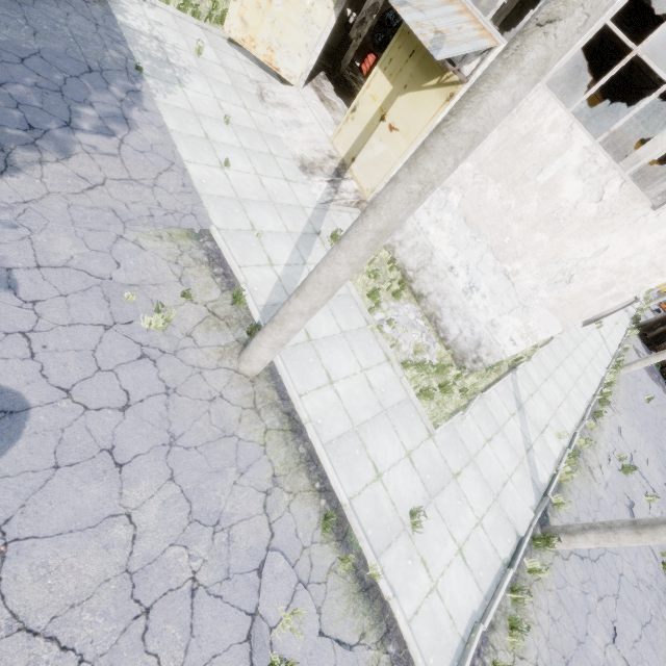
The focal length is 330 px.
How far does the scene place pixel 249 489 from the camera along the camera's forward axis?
494 centimetres

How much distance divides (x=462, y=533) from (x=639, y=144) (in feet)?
87.1

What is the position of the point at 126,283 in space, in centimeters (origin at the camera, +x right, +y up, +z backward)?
(-337, 81, -543)

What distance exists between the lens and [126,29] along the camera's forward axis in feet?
29.2

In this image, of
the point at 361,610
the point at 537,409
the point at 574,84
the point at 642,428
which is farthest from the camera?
the point at 574,84

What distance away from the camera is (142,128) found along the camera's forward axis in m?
7.40

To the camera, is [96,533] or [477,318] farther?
[477,318]

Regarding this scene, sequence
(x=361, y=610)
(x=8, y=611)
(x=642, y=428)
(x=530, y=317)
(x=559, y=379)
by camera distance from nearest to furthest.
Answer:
(x=8, y=611) → (x=361, y=610) → (x=530, y=317) → (x=559, y=379) → (x=642, y=428)

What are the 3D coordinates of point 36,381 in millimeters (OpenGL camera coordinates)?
(-3699, -605, -4160)

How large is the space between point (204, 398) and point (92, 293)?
7.56 feet

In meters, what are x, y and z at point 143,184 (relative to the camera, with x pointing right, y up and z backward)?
(-3.79, 2.96, -6.64)

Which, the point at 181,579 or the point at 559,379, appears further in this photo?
the point at 559,379

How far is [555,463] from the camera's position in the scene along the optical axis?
10.4 metres

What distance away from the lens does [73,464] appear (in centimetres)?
397

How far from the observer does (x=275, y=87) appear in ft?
39.0

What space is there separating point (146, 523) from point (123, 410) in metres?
1.47

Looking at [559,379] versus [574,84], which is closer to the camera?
[559,379]

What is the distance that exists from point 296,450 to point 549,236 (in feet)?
24.2

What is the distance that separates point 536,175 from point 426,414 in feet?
20.1

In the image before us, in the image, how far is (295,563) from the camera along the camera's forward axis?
4.80 meters

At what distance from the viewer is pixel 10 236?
4.81 m

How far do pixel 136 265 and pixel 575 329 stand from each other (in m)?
22.1

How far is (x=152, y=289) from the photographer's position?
222 inches
